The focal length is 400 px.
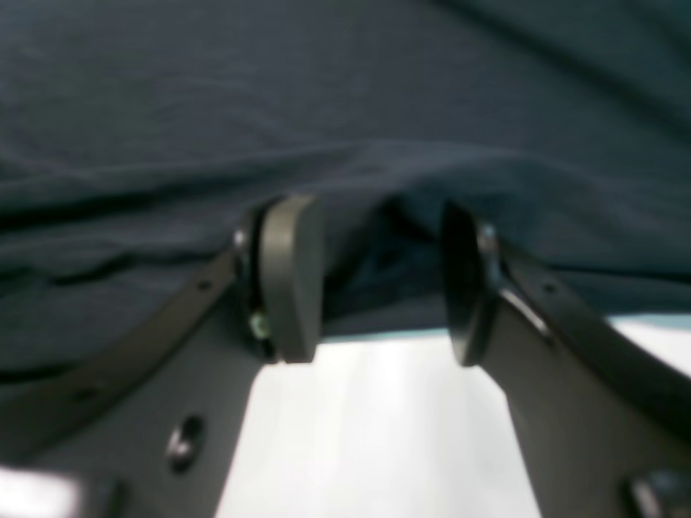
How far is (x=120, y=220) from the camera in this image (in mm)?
202

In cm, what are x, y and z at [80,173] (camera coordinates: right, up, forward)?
(-13.2, 4.3, 20.9)

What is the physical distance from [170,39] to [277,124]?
0.097 metres

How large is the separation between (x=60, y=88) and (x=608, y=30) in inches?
11.96

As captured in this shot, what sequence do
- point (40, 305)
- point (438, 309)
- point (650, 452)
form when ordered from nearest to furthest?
point (650, 452)
point (438, 309)
point (40, 305)

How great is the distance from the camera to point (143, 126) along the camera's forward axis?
225 mm

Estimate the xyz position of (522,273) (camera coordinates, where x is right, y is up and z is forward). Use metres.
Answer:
(0.037, -0.003, 0.079)

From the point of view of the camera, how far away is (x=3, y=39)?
0.272 meters

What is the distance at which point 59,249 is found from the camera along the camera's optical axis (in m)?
0.197

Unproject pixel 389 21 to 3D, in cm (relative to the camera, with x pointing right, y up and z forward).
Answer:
(2.4, 12.7, 20.9)

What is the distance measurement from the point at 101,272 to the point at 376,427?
0.478ft

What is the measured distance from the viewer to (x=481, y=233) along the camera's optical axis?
0.086m

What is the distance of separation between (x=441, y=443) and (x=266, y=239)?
102 mm

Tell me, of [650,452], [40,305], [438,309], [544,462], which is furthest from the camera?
[40,305]

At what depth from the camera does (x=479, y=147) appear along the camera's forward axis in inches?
7.03

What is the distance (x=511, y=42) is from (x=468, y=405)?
174 mm

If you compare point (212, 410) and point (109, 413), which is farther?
point (212, 410)

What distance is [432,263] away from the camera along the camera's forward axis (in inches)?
5.70

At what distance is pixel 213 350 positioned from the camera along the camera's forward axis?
7.6 centimetres

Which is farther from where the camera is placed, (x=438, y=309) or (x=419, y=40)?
(x=419, y=40)

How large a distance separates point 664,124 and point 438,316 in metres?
0.134

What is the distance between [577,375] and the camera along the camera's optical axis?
5.8cm

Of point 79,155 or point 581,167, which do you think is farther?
point 79,155
